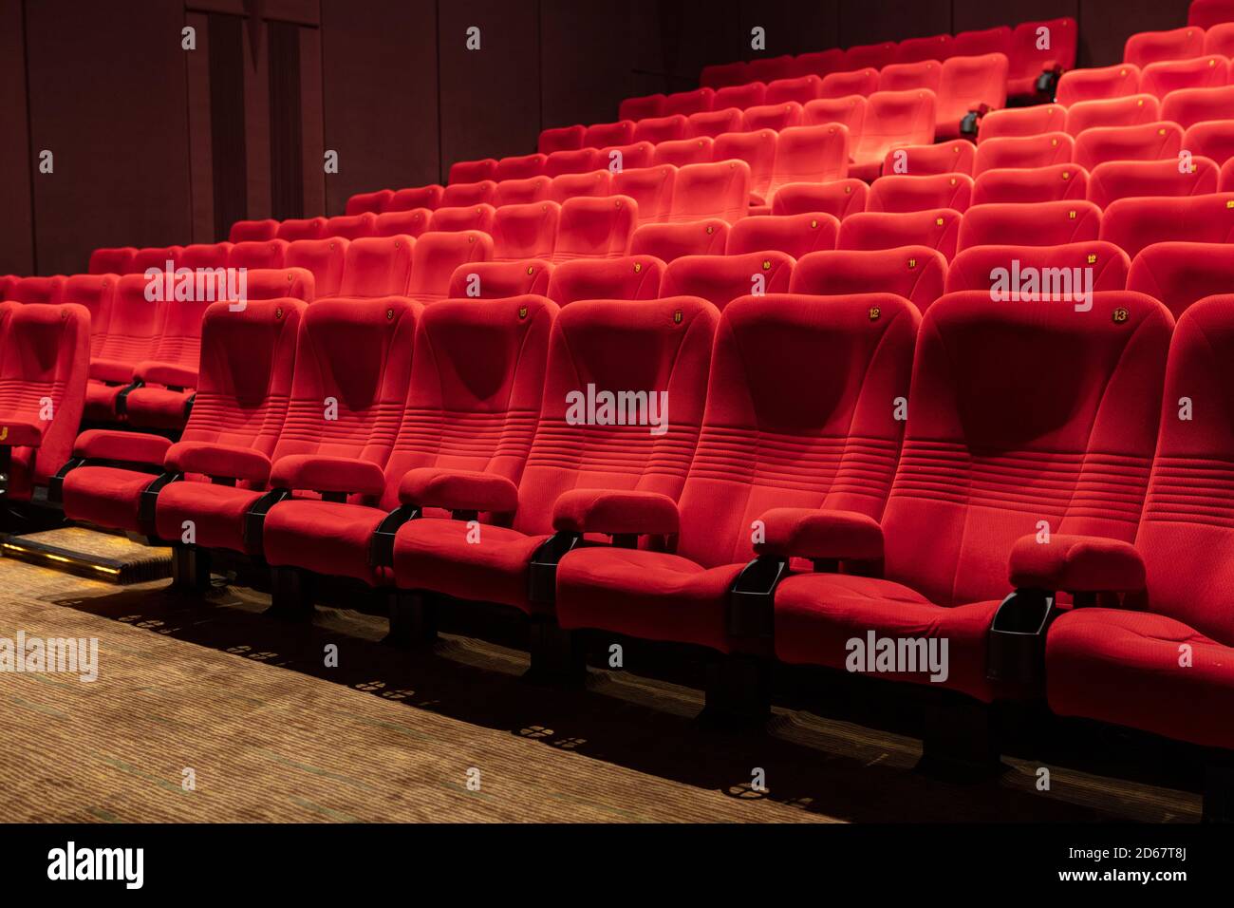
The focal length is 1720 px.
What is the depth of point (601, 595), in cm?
366.0
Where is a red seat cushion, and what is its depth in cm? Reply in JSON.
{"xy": [884, 614], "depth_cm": 329.0}
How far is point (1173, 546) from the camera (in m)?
3.409
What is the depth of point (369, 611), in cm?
471.6
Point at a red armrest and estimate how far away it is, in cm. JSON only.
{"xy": [1076, 565], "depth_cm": 318.5}
